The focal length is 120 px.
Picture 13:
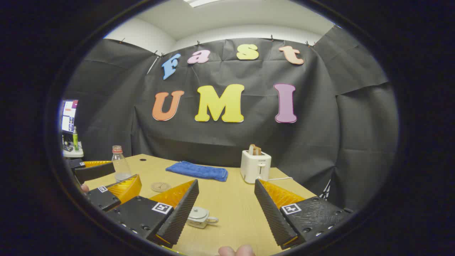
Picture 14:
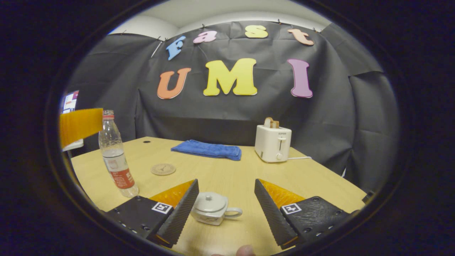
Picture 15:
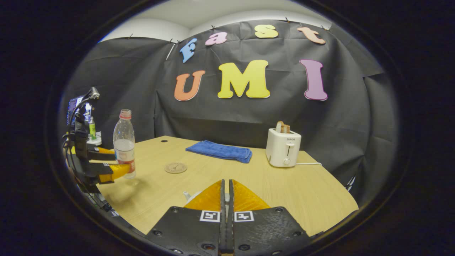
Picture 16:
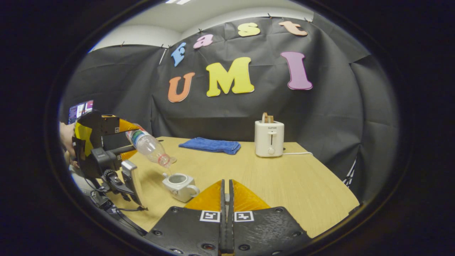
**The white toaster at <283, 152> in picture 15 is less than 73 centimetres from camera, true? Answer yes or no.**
yes

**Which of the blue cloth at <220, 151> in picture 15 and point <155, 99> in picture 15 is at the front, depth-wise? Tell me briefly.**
The blue cloth at <220, 151> in picture 15 is nearer.

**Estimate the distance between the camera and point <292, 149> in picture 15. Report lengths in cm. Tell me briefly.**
Roughly 40.6 centimetres.

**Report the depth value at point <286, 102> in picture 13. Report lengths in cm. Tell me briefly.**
That's 64.8 centimetres.

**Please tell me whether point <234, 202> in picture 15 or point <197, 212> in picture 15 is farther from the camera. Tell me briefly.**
I'd go with point <234, 202> in picture 15.

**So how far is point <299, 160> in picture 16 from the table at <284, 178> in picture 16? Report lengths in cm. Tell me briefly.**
Roughly 17.2 centimetres in a straight line.

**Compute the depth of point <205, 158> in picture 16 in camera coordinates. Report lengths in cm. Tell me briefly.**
Approximately 48.0 centimetres.

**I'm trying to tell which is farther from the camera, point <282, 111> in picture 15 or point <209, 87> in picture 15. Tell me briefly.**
The farther one is point <209, 87> in picture 15.

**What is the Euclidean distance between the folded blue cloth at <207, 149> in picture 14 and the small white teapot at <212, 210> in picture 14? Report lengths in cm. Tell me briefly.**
About 44.0 centimetres apart.

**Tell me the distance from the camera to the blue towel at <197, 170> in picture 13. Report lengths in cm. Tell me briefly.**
That's 60.8 centimetres.

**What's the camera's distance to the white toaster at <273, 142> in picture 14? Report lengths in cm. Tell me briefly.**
It's about 43.6 centimetres away.

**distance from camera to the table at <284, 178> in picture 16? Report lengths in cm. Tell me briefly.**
The table at <284, 178> in picture 16 sits about 28.8 centimetres away.

